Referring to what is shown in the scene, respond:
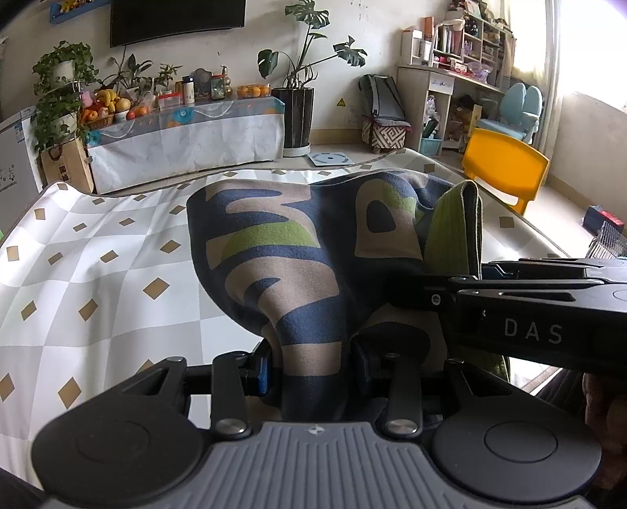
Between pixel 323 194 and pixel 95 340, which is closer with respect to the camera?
pixel 323 194

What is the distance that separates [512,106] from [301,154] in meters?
1.784

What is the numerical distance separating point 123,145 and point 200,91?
24.07 inches

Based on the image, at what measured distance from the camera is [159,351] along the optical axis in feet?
1.239

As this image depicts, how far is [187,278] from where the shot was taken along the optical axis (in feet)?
1.657

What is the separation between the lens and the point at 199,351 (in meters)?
0.387

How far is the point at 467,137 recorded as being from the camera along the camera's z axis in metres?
2.237

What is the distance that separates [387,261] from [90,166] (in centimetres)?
187.8

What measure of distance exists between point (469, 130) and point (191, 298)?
9.004ft

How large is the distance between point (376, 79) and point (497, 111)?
1.138 metres

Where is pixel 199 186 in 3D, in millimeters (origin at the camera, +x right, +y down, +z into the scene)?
(-381, -280, 887)

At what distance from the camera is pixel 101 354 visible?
14.54 inches

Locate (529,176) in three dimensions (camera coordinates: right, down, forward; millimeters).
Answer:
(654, -290, 677)

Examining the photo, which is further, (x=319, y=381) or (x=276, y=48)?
(x=276, y=48)

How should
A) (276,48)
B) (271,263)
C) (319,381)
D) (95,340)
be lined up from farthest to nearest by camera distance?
1. (276,48)
2. (95,340)
3. (271,263)
4. (319,381)

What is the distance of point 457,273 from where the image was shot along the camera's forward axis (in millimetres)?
137

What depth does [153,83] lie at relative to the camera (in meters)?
1.361

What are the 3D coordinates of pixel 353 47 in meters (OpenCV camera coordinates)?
(0.282, -1.640, 1.663)

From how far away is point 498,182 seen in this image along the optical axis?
770 millimetres

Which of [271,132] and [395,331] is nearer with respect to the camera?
[395,331]

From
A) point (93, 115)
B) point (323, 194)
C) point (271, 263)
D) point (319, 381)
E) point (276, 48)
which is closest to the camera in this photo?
point (319, 381)

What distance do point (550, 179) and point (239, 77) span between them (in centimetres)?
281.1

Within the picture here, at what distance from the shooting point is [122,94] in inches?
51.05
